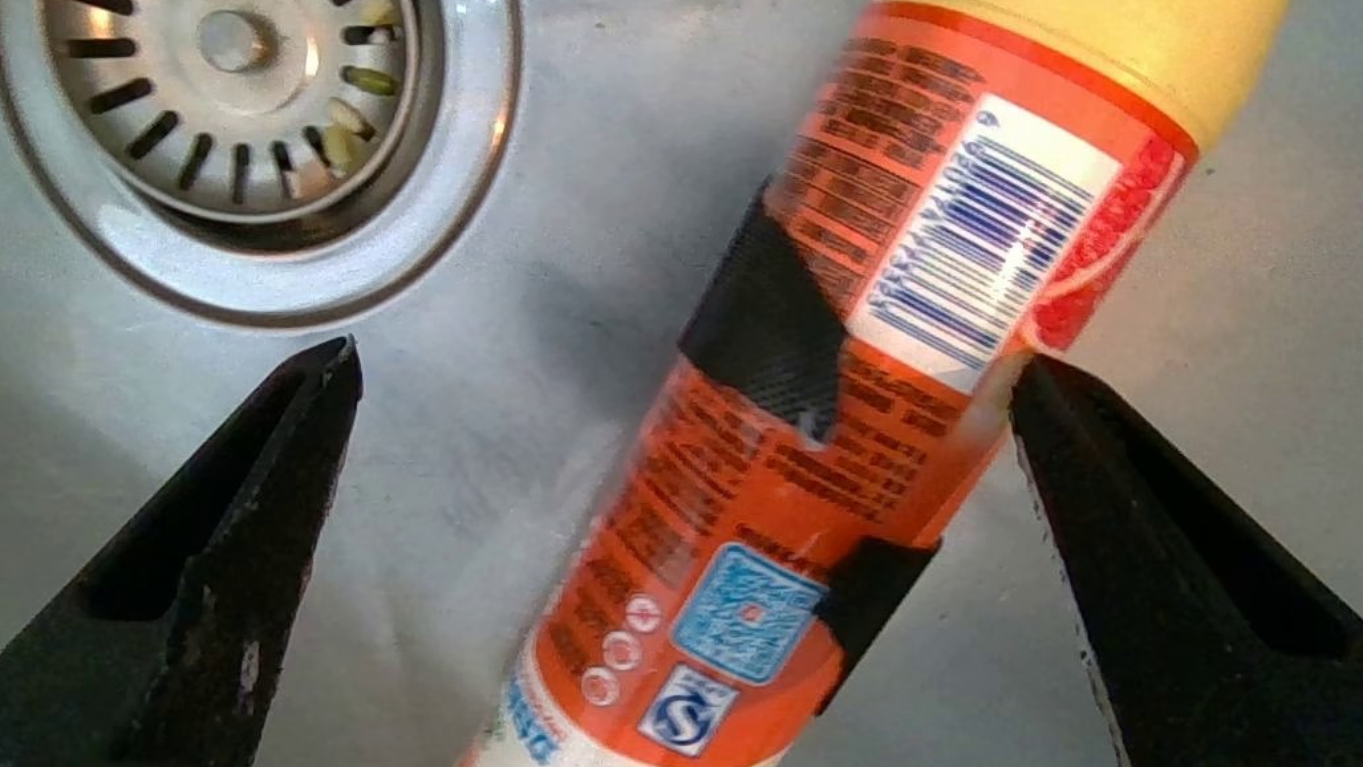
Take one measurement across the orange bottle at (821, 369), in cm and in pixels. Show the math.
Real span: about 5.0 cm
Opposite edges: (705, 292), (980, 475)
Span in the image = sqrt((980 - 705)^2 + (475 - 292)^2) = 330 px
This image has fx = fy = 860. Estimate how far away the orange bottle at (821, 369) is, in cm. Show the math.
Distance from the camera = focal length * real span / span in the image = 860 * 5.0 / 330 = 13.0 cm
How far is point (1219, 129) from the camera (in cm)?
11.6
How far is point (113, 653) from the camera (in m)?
0.073
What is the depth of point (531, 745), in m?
0.154
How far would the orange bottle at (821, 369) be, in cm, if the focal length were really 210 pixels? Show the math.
Distance from the camera = focal length * real span / span in the image = 210 * 5.0 / 330 = 3.2 cm
